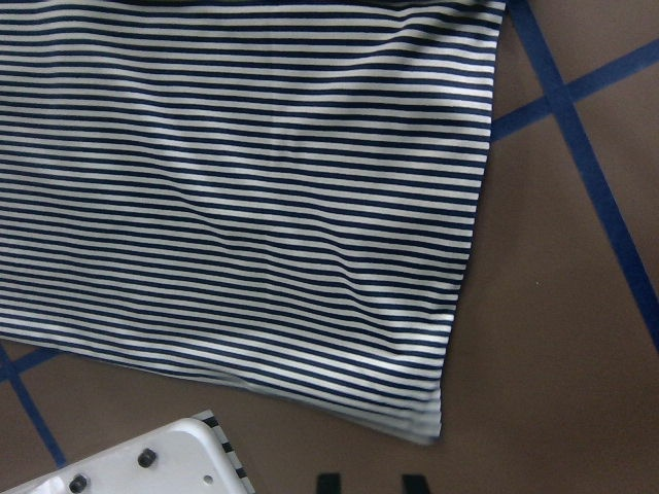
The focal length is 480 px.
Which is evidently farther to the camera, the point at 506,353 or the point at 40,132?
the point at 40,132

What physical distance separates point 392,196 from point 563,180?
92mm

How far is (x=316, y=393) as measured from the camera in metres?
0.294

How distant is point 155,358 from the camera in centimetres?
31.9

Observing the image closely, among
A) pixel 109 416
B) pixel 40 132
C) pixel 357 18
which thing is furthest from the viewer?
pixel 109 416

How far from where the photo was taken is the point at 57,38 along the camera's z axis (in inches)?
11.70

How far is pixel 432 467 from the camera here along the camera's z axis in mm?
299

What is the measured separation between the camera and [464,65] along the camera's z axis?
0.256 metres

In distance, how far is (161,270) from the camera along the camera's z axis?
1.022 feet

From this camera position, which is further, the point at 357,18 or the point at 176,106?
the point at 176,106

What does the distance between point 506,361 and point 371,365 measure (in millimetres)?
79

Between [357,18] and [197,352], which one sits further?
[197,352]

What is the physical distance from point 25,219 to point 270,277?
177mm

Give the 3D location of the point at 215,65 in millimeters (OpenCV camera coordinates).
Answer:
(-69, -108, 286)

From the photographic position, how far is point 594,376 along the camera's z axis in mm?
269

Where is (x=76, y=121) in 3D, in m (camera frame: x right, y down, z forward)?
(-0.162, -0.079, 0.303)

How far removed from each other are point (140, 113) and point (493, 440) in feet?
0.966

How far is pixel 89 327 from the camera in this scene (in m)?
0.328

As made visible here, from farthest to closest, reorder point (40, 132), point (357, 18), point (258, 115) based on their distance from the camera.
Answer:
point (40, 132), point (258, 115), point (357, 18)

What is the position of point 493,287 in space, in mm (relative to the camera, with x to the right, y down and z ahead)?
(93, 24, 273)

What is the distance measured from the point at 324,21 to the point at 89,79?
0.500 feet

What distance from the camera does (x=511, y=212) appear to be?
264 mm

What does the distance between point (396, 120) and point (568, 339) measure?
15.7 centimetres
